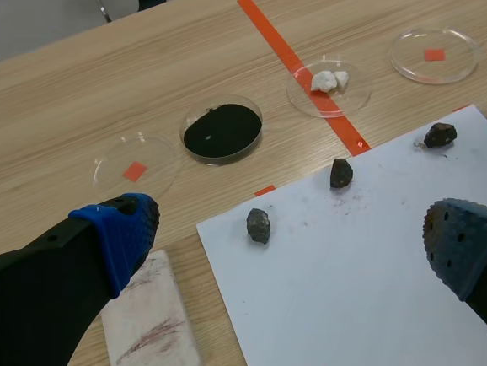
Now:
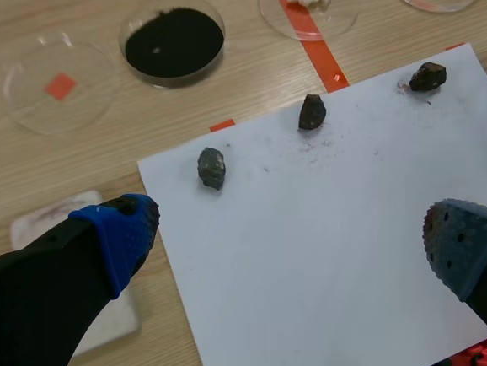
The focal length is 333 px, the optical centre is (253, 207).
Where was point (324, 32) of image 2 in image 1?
[344, 109]
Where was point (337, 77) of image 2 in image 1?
[360, 143]
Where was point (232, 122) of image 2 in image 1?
[273, 187]
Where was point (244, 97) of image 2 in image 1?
[282, 166]
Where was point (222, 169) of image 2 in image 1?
[268, 225]
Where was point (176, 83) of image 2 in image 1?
[225, 161]
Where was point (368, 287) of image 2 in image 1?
[411, 324]
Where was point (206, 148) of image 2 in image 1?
[253, 209]
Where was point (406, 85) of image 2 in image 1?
[422, 143]
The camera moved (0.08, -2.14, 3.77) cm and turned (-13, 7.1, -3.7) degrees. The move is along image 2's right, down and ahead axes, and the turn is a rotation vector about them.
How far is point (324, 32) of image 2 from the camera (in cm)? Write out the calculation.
Same point in image 1: (344, 109)
Lens distortion: small
Corrected for the turn = (344, 109) rotated by (13, -7.1, 3.7) degrees = (316, 29)
Shift in x = 316 − 324 = -8 px, too small to triangulate
Estimated depth ≈ 29.0 cm
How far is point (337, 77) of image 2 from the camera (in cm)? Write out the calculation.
Same point in image 1: (360, 143)
Lens distortion: small
Corrected for the turn = (360, 143) rotated by (13, -7.1, 3.7) degrees = (328, 69)
Shift in x = 328 − 337 = -9 px, too small to triangulate
Estimated depth ≈ 27.6 cm
